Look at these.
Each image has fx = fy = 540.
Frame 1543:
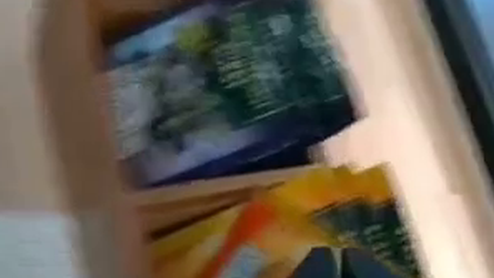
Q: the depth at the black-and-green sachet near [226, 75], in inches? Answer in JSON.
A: {"estimate_in": 7.3}
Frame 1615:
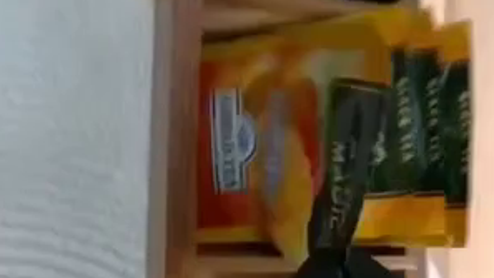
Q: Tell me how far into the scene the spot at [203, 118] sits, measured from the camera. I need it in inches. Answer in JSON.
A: {"estimate_in": 6.4}
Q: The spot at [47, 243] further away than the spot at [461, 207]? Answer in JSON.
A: {"estimate": true}
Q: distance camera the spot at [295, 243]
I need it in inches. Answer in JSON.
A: {"estimate_in": 5.8}
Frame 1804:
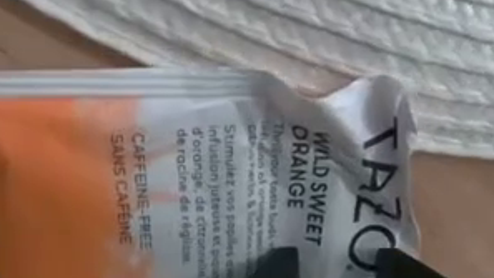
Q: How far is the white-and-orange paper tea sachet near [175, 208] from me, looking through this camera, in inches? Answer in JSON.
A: {"estimate_in": 3.9}
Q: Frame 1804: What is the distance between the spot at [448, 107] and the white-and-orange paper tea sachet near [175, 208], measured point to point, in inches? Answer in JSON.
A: {"estimate_in": 2.1}
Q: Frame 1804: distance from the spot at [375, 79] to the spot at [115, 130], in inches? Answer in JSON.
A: {"estimate_in": 1.8}
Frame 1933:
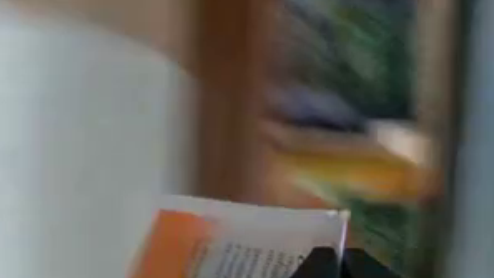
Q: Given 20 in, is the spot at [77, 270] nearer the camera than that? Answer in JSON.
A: {"estimate": true}
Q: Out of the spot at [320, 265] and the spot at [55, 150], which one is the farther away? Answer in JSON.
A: {"estimate": "spot at [55, 150]"}
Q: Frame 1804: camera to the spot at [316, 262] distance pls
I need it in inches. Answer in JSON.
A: {"estimate_in": 4.2}
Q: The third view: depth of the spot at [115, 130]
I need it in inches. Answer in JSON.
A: {"estimate_in": 3.7}
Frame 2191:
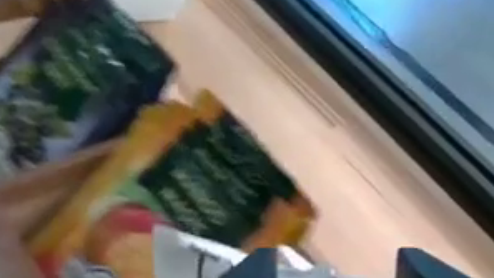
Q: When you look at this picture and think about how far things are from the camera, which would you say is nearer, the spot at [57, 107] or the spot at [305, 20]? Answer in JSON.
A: {"estimate": "spot at [57, 107]"}
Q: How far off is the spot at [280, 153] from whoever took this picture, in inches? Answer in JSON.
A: {"estimate_in": 11.3}
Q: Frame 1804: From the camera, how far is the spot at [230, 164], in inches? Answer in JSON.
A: {"estimate_in": 3.9}
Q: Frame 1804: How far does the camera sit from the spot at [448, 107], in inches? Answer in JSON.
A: {"estimate_in": 3.8}
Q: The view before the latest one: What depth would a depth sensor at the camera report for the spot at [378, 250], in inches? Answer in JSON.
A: {"estimate_in": 8.5}
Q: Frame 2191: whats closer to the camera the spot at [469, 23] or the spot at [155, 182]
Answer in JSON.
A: {"estimate": "spot at [155, 182]"}
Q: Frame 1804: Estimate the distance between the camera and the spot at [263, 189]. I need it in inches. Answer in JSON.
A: {"estimate_in": 3.9}
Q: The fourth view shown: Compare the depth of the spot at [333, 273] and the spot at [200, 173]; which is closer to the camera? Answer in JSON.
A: {"estimate": "spot at [333, 273]"}
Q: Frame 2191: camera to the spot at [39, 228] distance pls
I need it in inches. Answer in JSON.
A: {"estimate_in": 7.1}
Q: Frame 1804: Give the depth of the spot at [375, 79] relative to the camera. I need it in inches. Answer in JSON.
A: {"estimate_in": 3.7}
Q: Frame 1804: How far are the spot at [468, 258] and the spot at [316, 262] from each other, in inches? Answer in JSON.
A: {"estimate_in": 1.4}
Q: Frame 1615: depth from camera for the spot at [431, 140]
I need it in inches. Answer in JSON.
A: {"estimate_in": 5.9}
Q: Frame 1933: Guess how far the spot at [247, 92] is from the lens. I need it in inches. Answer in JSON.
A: {"estimate_in": 8.0}
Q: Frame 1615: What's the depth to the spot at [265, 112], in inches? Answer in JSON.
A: {"estimate_in": 6.2}
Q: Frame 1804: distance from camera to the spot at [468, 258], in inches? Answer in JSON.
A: {"estimate_in": 4.4}
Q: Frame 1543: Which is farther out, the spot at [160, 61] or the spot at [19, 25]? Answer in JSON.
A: {"estimate": "spot at [19, 25]"}
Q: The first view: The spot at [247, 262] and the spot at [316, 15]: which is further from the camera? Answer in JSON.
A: {"estimate": "spot at [316, 15]"}
